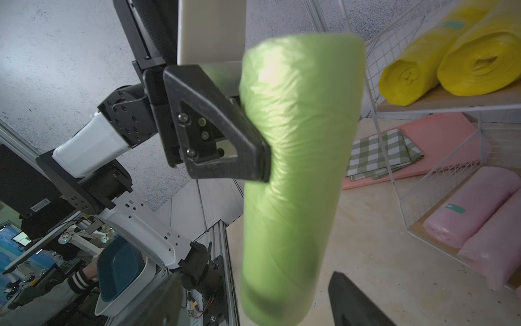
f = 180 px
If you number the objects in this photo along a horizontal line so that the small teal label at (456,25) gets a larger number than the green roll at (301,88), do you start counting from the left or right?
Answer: Left
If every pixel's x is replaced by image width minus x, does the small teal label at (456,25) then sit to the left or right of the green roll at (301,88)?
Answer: Left
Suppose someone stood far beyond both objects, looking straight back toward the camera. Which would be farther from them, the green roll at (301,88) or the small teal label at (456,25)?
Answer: The green roll
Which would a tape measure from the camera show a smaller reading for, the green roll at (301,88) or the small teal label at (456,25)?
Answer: The green roll
